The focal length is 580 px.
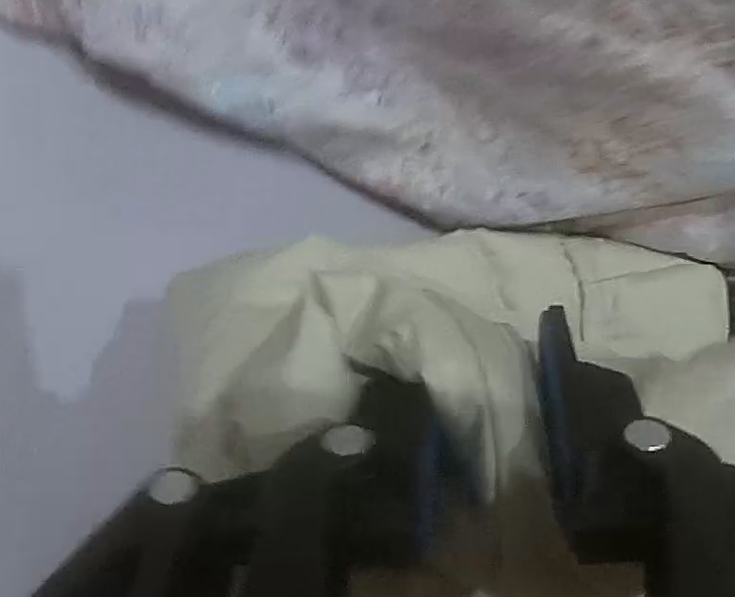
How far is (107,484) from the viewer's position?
0.18 metres

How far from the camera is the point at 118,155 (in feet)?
0.69

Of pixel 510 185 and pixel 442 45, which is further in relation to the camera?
pixel 510 185

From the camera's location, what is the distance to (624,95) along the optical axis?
0.614 feet

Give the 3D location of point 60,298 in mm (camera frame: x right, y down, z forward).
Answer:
(-114, 5, 193)

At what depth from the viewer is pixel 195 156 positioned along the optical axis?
8.74 inches

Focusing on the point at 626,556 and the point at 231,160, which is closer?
the point at 626,556

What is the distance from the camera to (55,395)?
18.5 centimetres

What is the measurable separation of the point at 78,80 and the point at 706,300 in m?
0.30

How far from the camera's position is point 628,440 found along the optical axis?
0.255 feet

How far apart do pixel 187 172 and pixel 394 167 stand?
0.08 meters

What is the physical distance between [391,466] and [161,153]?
179 mm

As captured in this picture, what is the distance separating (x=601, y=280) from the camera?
0.23 metres

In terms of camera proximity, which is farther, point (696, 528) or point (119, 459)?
point (119, 459)

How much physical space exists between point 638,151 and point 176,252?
18.4 cm

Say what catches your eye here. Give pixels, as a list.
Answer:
- cream padded jacket (273,317)

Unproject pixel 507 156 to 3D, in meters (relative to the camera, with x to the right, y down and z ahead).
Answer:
(0.056, -0.056, 0.221)

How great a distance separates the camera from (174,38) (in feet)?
0.63
